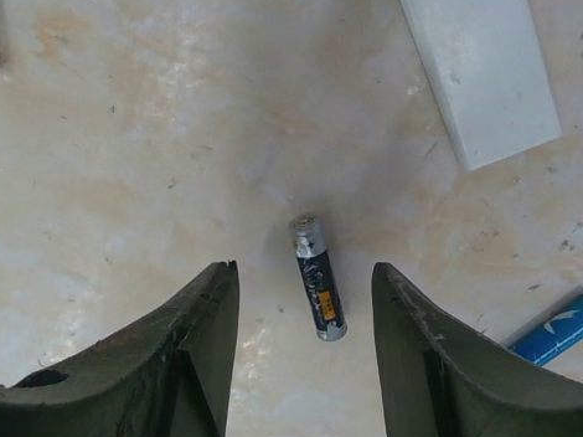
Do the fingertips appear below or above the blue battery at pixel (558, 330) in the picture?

Above.

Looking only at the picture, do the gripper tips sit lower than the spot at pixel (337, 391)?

No.

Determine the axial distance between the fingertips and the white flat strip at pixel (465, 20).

3.8 cm.

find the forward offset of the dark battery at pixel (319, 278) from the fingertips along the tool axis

0.5 cm.

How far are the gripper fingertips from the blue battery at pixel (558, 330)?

9.0 cm.

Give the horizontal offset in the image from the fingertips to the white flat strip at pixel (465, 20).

Right 4.1 cm.

